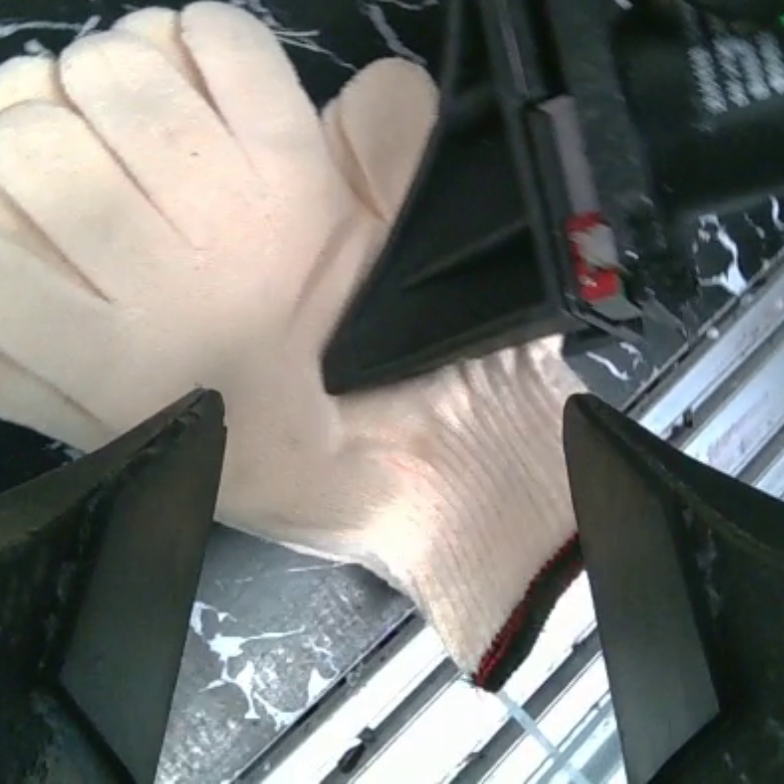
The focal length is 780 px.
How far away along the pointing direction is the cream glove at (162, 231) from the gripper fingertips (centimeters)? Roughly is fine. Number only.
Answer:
8
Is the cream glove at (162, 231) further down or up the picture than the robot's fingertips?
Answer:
up
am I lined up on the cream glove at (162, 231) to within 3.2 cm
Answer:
no
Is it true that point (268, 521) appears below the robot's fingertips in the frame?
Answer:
yes
